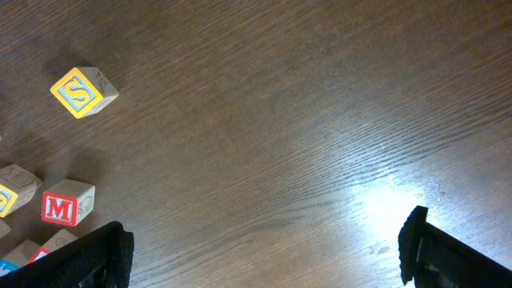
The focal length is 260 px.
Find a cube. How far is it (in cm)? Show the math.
Pixel: (84, 91)
Opposite edges: (65, 107), (103, 75)
Apparent span = √((103 - 65)² + (107 - 75)²) = 50 px
True span ≈ 4.1 cm
Distance = focal length × true span / apparent span = 260 × 4.1 / 50 = 21.3 cm
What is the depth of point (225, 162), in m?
0.261
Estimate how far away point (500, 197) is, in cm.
28.8
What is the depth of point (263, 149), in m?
0.259
